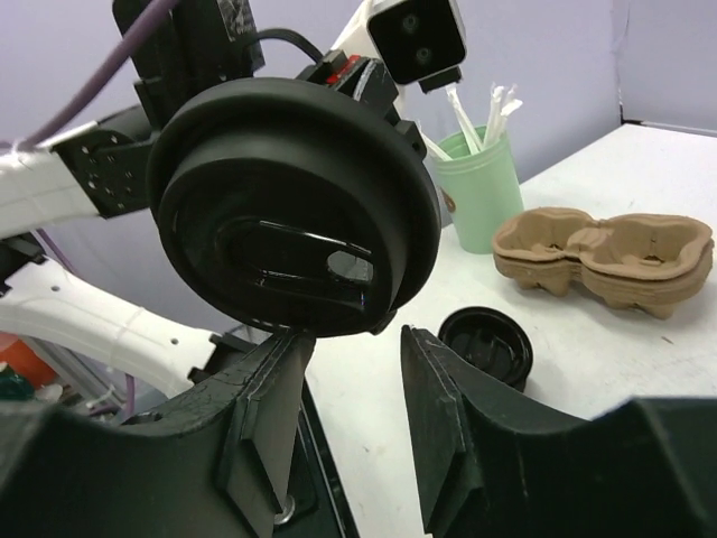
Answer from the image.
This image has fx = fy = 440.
Q: How far back from the lens is the black lid seen at 292,207?
A: 112 millimeters
Q: what is distance of the spot at 289,325 to the camera
A: 145 millimeters
Q: How much larger is the depth of the spot at 613,247 than that of the spot at 466,475?
A: 395 millimeters
Q: Which one's nearer, the spot at 20,423 or the spot at 687,64?
A: The spot at 20,423
Q: Estimate the real-world distance between the spot at 613,247 and the black lid seen at 292,207.
A: 469 millimeters
Q: Compute the depth of the spot at 669,354 in camera coordinates.
A: 408 millimeters
Q: In this picture, how far from the camera is the spot at 276,210?
A: 114 millimeters
Q: How far apart are the spot at 466,475 and the spot at 276,210 in real space, point to point?
A: 75 millimeters
